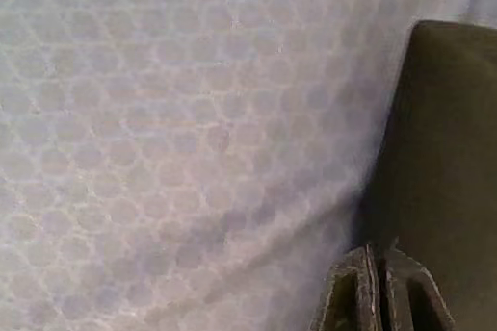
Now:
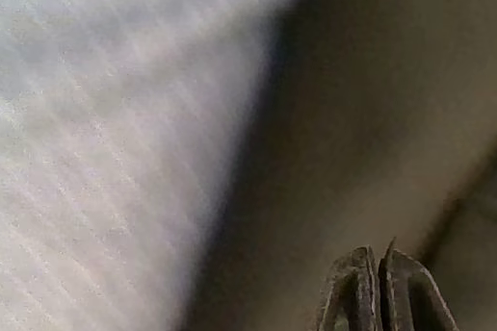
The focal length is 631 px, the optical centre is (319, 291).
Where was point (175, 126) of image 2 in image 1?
[273, 305]
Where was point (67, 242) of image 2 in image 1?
out of view
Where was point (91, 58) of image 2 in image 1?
[199, 259]
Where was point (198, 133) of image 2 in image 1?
[294, 309]
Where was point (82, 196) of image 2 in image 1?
out of view
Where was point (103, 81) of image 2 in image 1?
[209, 276]
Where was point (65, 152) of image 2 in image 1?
out of view
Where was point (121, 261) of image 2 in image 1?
out of view
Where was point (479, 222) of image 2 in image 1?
out of view
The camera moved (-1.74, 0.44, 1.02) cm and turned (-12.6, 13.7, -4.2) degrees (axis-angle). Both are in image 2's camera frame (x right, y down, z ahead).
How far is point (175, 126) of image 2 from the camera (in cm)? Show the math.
Match in image 1: (273, 305)
Lens distortion: small
Corrected for the turn = (273, 305) rotated by (12.6, -13.7, 4.2) degrees = (117, 152)
Disparity in x = 117 - 175 = -58 px
Pixels from centre = 117 - 319 = -202 px
Depth = (focal length × move right - pixels from centre × move ahead) / disparity = (631 × (-1.74) - (-202) × 1.02) / (-58) = (-1097.94 - (-206.04)) / (-58) = -891.9 / (-58) = 15.4 cm
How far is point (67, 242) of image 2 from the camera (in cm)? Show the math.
Match in image 1: out of view, so can't triangulate
Depth by eye ≈ 15.7 cm
